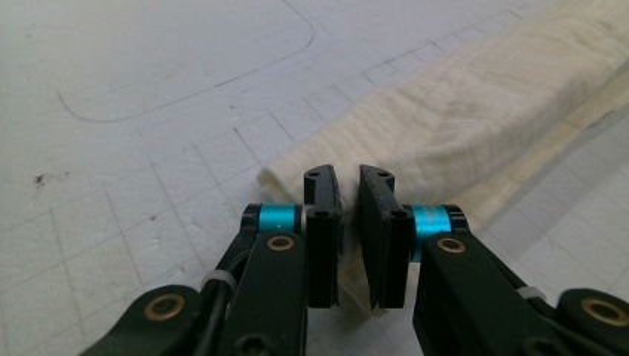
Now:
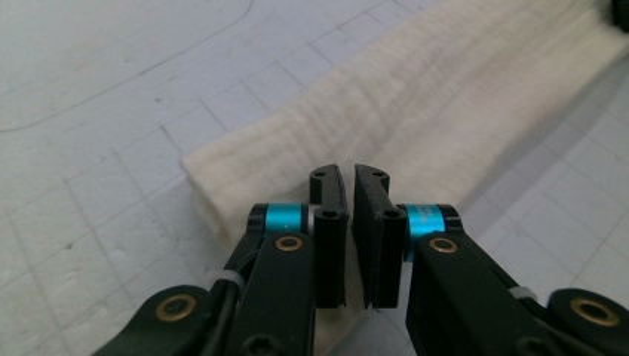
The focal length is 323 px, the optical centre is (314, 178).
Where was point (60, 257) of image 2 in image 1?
[144, 225]
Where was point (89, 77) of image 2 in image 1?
[175, 85]
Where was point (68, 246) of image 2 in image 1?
[152, 218]
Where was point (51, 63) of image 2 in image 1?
[144, 72]
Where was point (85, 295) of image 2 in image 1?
[165, 259]
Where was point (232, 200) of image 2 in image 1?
[295, 192]
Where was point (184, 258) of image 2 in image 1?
hidden
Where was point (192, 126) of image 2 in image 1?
[260, 130]
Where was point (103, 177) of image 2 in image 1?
[183, 164]
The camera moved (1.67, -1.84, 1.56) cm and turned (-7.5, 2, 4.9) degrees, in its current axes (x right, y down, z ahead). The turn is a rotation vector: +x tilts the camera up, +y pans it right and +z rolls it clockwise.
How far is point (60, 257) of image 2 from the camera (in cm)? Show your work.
In image 1: (144, 225)
Lens distortion: small
Without the rotation = (144, 225) rotated by (7.5, -2, -4.9) degrees = (135, 198)
Parallax in x = 135 - 60 = 75 px
Pixels from centre = 135 - 314 = -179 px
Depth = (focal length * move right - pixels from centre * move ahead) / parallax = (323 * 1.67 - (-179) * 1.56) / 75 = (539.41 - (-279.24)) / 75 = 818.65 / 75 = 10.9 cm
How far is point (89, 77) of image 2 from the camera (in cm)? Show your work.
In image 1: (175, 85)
Lens distortion: small
Without the rotation = (175, 85) rotated by (7.5, -2, -4.9) degrees = (145, 49)
Parallax in x = 145 - 89 = 56 px
Pixels from centre = 145 - 314 = -169 px
Depth = (focal length * move right - pixels from centre * move ahead) / parallax = (323 * 1.67 - (-169) * 1.56) / 56 = (539.41 - (-263.64)) / 56 = 803.05 / 56 = 14.3 cm
